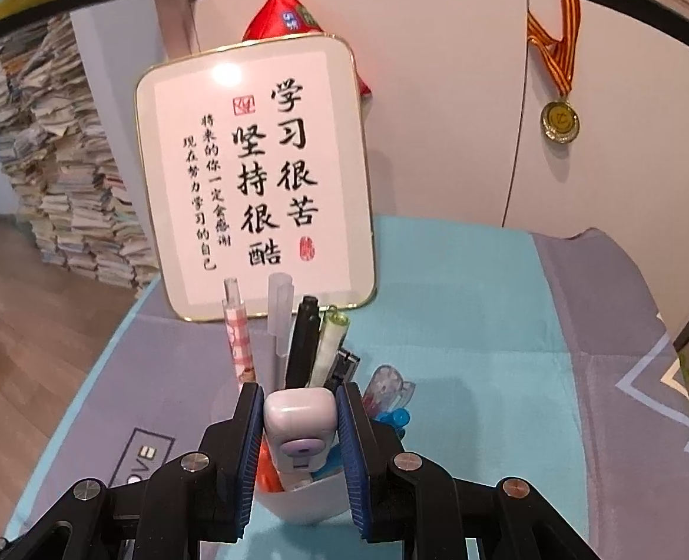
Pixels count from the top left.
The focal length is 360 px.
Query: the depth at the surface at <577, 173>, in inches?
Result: 18.8 in.
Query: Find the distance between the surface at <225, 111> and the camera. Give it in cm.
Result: 26.5 cm.
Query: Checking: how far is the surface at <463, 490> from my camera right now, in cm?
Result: 7.0 cm.
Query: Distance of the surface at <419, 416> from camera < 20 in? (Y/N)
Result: Y.
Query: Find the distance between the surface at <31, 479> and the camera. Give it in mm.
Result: 185 mm.
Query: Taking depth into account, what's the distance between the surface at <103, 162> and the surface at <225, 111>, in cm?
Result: 75.9 cm.
